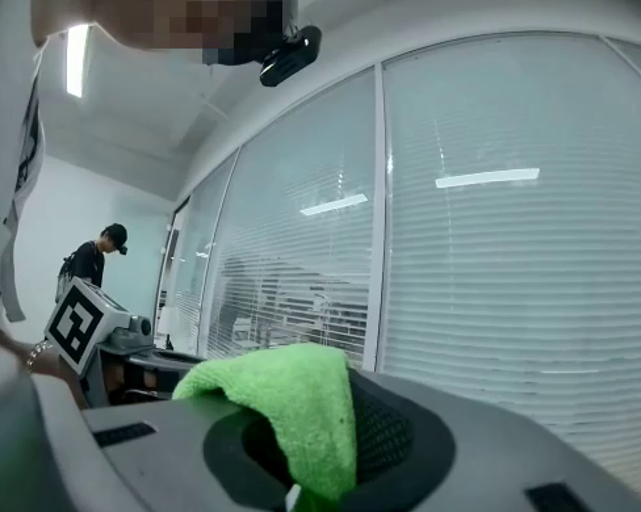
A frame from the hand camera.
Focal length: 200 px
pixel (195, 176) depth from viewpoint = 213.0 cm
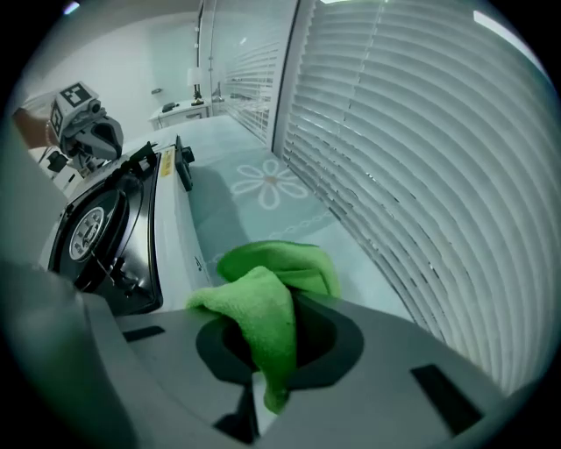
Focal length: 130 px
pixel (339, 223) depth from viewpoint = 22.9 cm
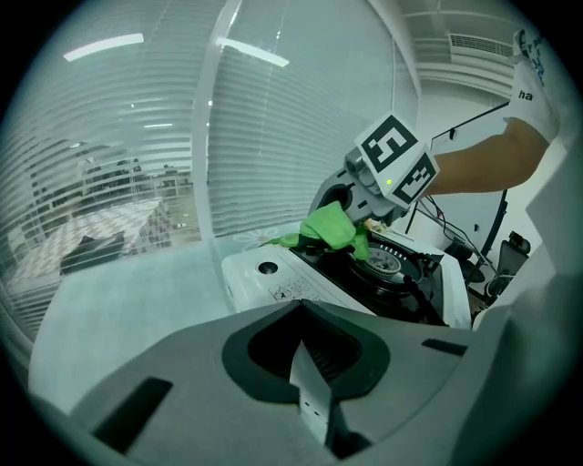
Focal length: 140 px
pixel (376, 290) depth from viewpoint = 14.2 cm
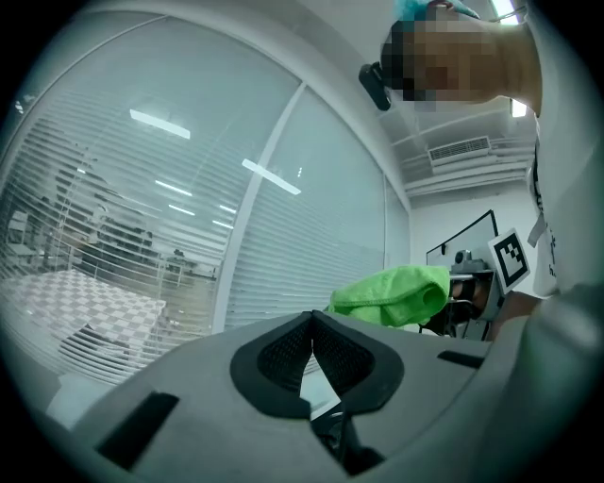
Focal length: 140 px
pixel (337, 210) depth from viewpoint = 71.3 cm
